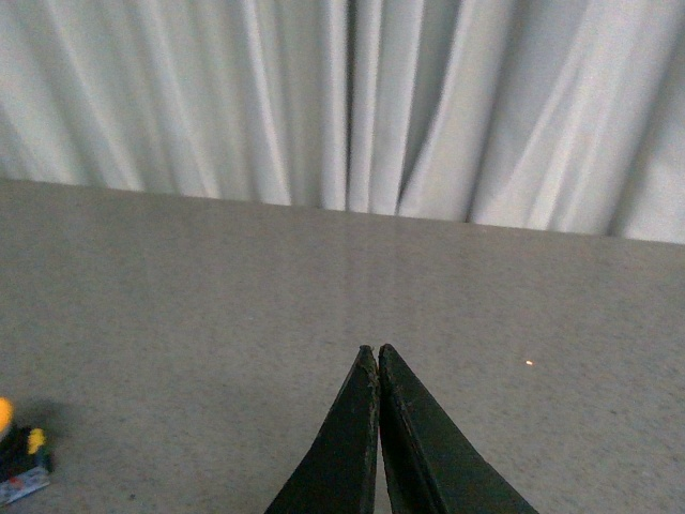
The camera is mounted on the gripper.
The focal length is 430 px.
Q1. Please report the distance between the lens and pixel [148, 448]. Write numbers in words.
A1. Thirty-three centimetres.

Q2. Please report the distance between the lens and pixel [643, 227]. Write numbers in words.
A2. Fifty-four centimetres.

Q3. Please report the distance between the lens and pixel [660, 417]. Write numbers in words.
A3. Thirty-four centimetres.

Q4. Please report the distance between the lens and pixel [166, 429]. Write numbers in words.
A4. Thirty-four centimetres.

